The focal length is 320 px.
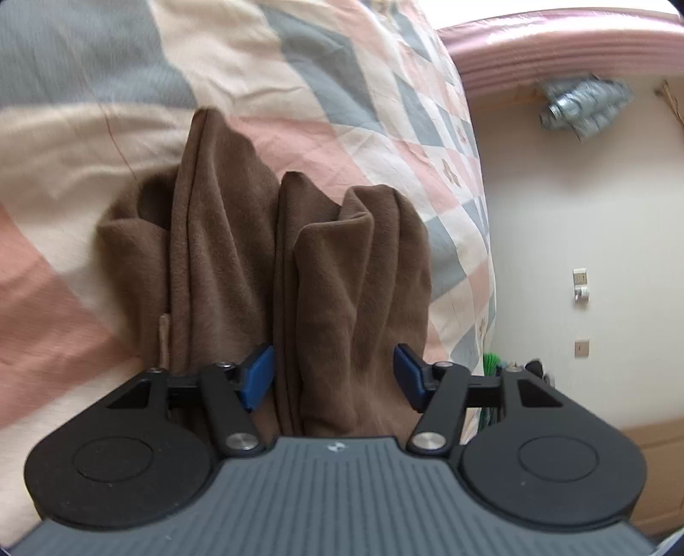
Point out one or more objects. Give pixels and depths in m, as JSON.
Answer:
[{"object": "brown garment", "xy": [265, 265], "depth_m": 0.164}]

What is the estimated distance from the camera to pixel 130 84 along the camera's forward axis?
113mm

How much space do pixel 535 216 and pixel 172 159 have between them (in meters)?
2.020

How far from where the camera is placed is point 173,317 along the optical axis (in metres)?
0.120

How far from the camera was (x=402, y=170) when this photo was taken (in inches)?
15.32

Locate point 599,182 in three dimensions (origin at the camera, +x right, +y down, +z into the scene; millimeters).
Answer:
(1636, -562, 1423)

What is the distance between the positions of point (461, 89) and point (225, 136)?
1.176m

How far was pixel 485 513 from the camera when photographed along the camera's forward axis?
1.57 inches

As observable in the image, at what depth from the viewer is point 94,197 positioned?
0.352 ft

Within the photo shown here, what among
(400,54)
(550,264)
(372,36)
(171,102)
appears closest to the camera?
(171,102)

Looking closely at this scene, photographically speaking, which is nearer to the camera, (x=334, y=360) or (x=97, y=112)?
(x=97, y=112)

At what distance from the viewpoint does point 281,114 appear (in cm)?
22.6

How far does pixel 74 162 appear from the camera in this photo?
0.095 m

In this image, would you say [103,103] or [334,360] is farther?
[334,360]

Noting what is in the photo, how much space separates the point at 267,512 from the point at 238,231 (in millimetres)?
143

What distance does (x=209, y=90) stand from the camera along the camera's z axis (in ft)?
0.538

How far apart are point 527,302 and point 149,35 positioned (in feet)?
6.357

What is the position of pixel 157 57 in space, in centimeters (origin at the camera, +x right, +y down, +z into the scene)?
(-9.8, -11.8, 12.5)
